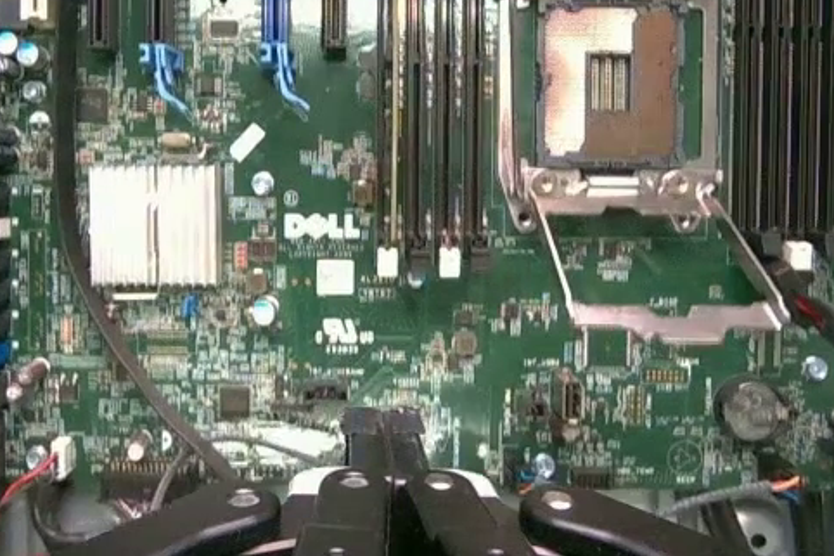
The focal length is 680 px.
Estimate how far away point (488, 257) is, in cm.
23.6
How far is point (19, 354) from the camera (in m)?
0.25
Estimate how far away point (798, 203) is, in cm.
23.3
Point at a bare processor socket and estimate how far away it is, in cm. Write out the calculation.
Position in the image: (611, 75)
Opposite edges: (609, 7), (609, 165)
Apparent span = 165 - 7 = 158 px
Physical span ≈ 5.5 cm
Depth = focal length * physical span / apparent span = 680 * 5.5 / 158 = 23.7 cm
